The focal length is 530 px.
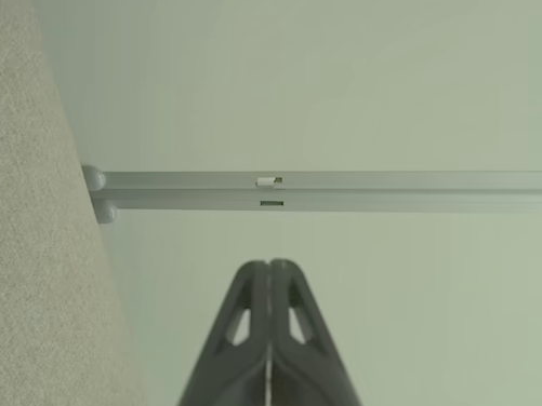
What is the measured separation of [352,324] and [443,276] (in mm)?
165

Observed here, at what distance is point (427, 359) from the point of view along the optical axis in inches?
34.84

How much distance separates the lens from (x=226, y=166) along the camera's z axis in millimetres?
711

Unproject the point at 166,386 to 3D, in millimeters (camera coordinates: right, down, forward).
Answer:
(-198, 352, 981)

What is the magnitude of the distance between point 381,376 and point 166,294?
401mm

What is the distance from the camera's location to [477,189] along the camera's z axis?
0.666 metres

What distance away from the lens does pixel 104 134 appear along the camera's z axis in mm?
706

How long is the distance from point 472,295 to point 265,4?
20.40 inches

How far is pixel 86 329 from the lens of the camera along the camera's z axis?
402 mm

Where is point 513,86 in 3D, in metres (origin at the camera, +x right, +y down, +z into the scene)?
(0.274, -0.130, 0.620)

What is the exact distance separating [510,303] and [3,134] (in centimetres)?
75.1

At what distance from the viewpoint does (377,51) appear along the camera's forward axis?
61.7 centimetres

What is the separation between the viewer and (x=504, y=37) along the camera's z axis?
59.7 centimetres

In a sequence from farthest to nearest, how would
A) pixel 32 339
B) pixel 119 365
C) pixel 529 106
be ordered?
pixel 529 106
pixel 119 365
pixel 32 339

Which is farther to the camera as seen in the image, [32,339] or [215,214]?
[215,214]

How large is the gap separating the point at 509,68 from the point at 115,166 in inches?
19.81

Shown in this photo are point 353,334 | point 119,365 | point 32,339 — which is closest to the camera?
point 32,339

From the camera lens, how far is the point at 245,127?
67.5cm

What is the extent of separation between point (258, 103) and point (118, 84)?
17.5cm

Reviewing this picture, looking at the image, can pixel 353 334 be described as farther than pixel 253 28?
Yes

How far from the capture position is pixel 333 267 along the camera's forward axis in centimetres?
80.0

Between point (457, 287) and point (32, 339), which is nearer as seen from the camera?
point (32, 339)

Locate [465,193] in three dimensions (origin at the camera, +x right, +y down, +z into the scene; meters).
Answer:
(0.244, -0.010, 0.674)
